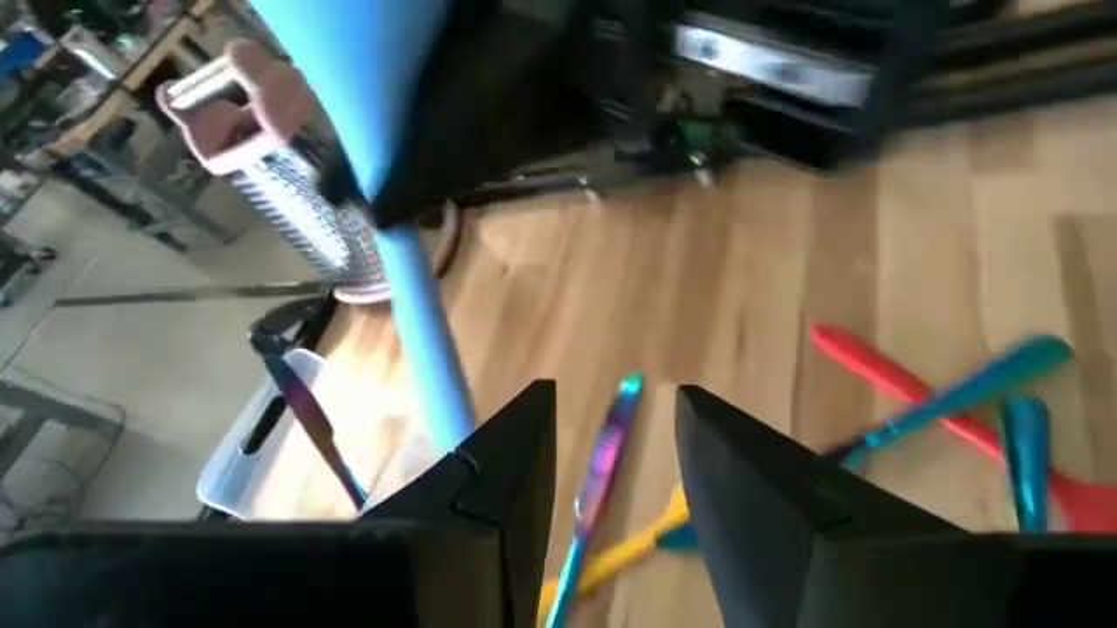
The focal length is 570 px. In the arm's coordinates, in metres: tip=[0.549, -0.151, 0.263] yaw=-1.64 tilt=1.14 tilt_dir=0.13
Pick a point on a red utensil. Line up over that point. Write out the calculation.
Red utensil: at (890, 377)
Going straight down, the gripper lands: below the picture
Gap right in the picture ~ 0.090 m
Gap up in the picture ~ 0.127 m
Picture right, in the arm's axes = (cos(yaw), sin(yaw)) = (cos(-1.64), sin(-1.64)) = (-0.069, -0.998)
Picture up, in the arm's axes = (-sin(yaw), cos(yaw)) = (0.998, -0.069)
Move = gap right * picture right + gap up * picture up = 0.090 * (-0.069, -0.998) + 0.127 * (0.998, -0.069) = (0.121, -0.099) m
New position = tip + move = (0.549, -0.151) + (0.121, -0.099) = (0.670, -0.250) m
Length of the move = sqrt(0.121**2 + (-0.099)**2) = 0.156 m
Lined up before the move (within 0.02 m)? 0.156 >= 0.02, so no
